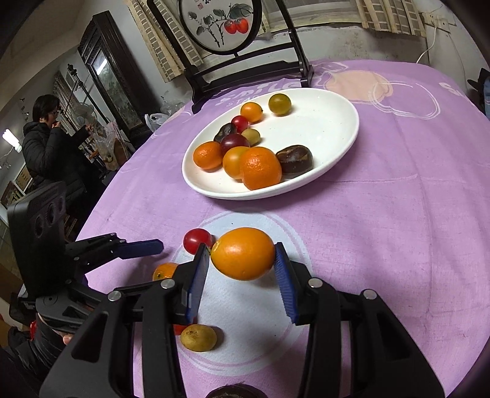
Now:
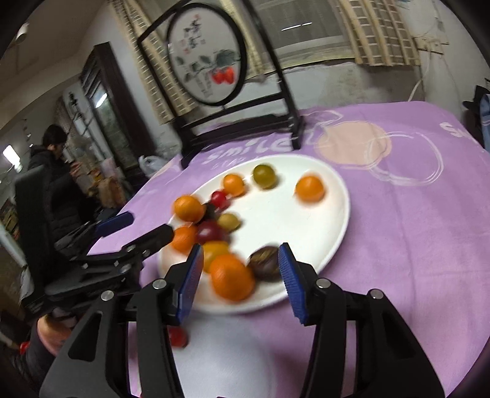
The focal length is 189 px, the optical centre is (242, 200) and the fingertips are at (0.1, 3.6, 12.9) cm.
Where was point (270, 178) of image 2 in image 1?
[286, 104]
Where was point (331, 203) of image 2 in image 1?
[343, 120]
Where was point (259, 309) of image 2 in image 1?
[287, 192]
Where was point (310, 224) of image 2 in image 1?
[325, 135]
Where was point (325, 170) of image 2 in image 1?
[337, 97]
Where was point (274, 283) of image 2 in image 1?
[300, 174]
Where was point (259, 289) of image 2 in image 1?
[285, 180]
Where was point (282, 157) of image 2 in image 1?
[296, 90]
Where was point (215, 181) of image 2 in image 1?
[233, 110]
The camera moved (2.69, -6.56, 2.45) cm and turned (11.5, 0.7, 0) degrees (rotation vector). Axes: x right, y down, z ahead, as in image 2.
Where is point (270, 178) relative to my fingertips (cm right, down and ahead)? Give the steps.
In image 1: (286, 104)
Lens distortion: too large to triangulate
Depth ≈ 28.0 cm
Right of the camera = (x - centre x) × depth / focal length = (270 - 242) × 28.0 / 189 = 4.1 cm
Down from the camera = (y - centre y) × depth / focal length = (178 - 200) × 28.0 / 189 = -3.3 cm
From the fingertips = (right, down, depth) - fingertips = (4.1, -3.3, 28.0) - (0.1, 3.6, 12.9) = (4.0, -6.9, 15.1) cm
Between the fingers? no
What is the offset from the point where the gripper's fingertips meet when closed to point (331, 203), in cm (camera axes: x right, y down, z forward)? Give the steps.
In image 1: (343, 120)
Lens distortion: too large to triangulate
Depth ≈ 20.4 cm
Right of the camera ≈ 10.4 cm
Down from the camera ≈ 0.4 cm
From the fingertips = (right, down, depth) - fingertips = (10.4, 0.4, 20.4) - (0.1, 3.6, 12.9) = (10.3, -3.2, 7.5) cm
Between the fingers? no
